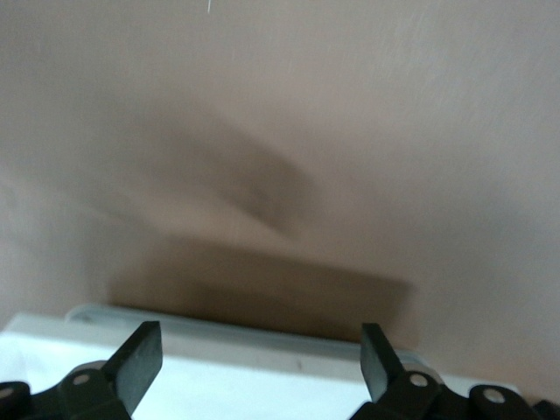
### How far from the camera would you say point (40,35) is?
0.173 m

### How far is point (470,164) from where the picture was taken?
0.199 m

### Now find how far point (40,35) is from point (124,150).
0.068 m

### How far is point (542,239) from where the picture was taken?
0.224 m

